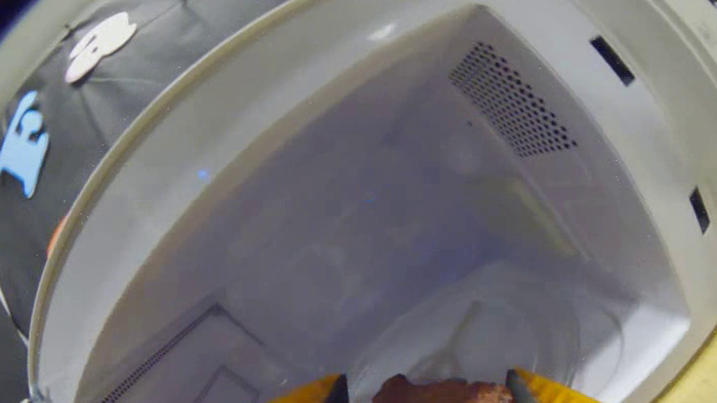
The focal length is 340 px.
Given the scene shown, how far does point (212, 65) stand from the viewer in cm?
8.9

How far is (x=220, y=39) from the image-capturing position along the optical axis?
2.028ft

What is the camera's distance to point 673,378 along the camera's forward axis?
0.282 feet

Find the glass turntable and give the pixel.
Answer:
(490, 333)

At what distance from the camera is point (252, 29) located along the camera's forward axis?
86 mm

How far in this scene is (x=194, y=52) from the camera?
1.969ft
